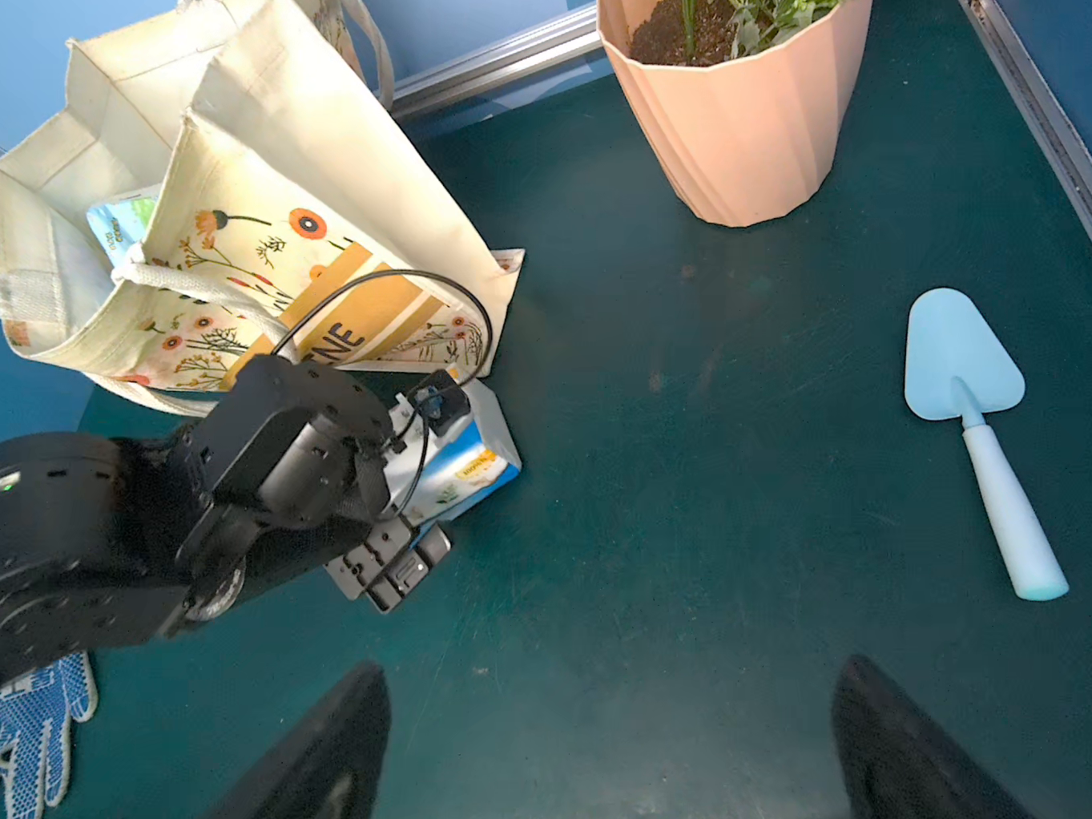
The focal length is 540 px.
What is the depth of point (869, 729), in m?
0.082
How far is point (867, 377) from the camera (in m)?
0.417
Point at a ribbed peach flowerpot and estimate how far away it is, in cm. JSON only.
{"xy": [744, 121], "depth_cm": 38.1}
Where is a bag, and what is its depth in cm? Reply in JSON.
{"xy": [220, 107], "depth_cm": 34.7}
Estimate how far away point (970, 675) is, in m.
0.329
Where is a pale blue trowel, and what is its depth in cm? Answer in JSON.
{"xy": [963, 381], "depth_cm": 38.5}
